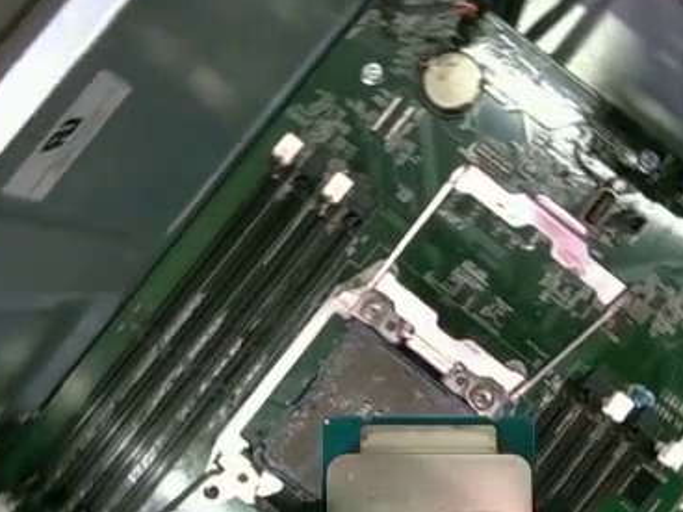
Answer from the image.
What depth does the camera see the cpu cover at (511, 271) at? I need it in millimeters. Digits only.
251
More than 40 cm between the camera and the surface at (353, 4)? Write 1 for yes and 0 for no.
0
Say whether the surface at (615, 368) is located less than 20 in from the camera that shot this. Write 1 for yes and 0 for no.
1
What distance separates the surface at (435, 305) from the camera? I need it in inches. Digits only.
9.9
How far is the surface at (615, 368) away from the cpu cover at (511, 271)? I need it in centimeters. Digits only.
4.9
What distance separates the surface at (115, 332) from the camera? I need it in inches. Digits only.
10.0
